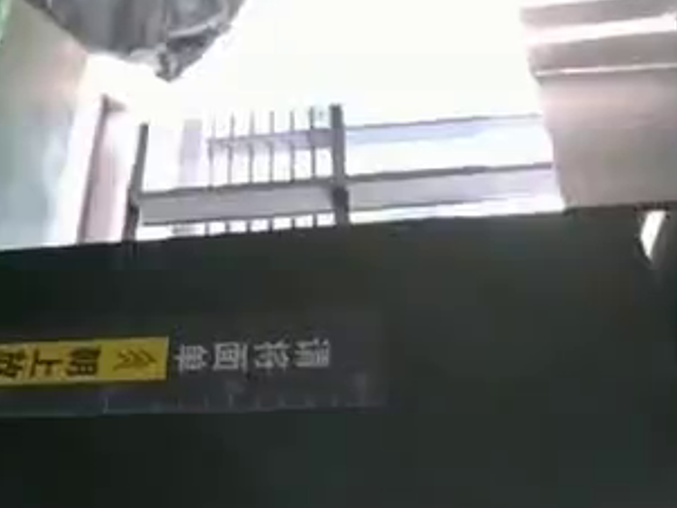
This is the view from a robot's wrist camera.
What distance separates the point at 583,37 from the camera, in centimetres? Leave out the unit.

341.4

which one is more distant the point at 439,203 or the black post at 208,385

point at 439,203

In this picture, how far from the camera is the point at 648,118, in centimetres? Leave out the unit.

325.0

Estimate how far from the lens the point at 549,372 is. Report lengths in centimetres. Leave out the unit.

36.1

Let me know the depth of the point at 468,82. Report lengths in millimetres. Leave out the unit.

3592

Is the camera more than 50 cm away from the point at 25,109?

Yes.

